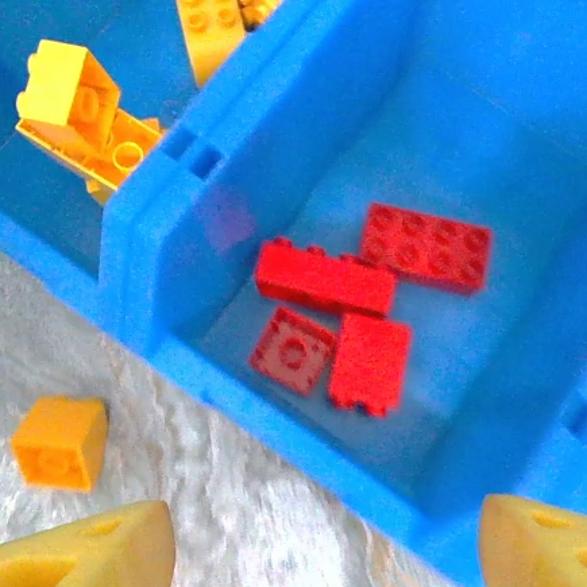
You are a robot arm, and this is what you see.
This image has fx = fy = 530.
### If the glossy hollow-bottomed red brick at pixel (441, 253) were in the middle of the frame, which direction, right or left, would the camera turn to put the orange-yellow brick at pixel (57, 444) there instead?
left

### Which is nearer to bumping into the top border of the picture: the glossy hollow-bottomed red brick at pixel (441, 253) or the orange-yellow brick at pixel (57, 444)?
the glossy hollow-bottomed red brick

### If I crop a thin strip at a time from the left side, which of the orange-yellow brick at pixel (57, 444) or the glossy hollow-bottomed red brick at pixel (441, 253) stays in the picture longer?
the glossy hollow-bottomed red brick

